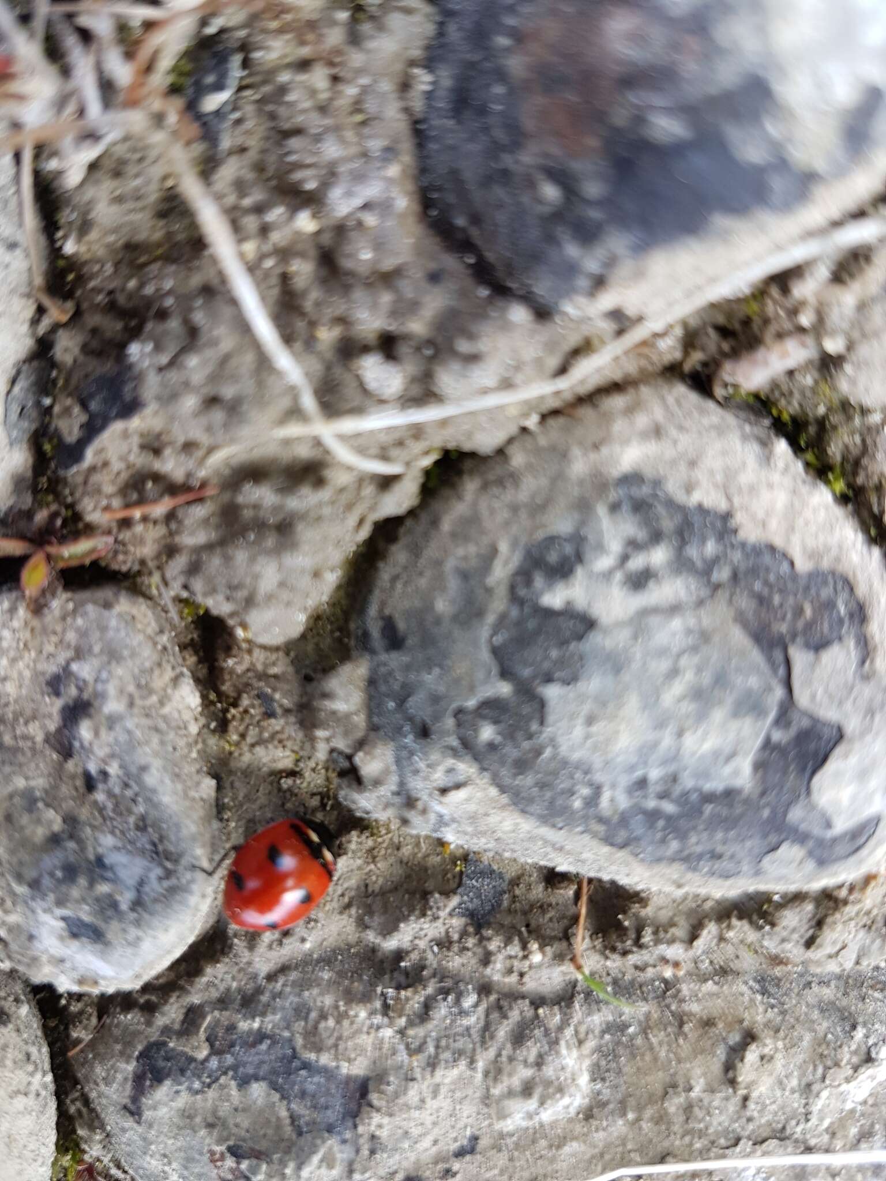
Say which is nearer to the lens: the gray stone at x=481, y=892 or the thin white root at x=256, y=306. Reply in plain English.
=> Measured from the camera, the closer of the gray stone at x=481, y=892 and the thin white root at x=256, y=306 is the thin white root.
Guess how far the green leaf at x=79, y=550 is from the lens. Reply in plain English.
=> The z-distance from the camera to the green leaf at x=79, y=550 is 0.069 m.
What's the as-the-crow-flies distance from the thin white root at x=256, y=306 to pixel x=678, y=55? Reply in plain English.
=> distance from the thin white root at x=256, y=306 to pixel x=678, y=55 is roughly 0.023 m
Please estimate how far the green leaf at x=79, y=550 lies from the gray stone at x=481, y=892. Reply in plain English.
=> In the real scene, the green leaf at x=79, y=550 and the gray stone at x=481, y=892 are separated by 0.036 m, point to point.
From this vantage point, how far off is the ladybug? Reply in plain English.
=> The camera sees the ladybug at a depth of 0.074 m.
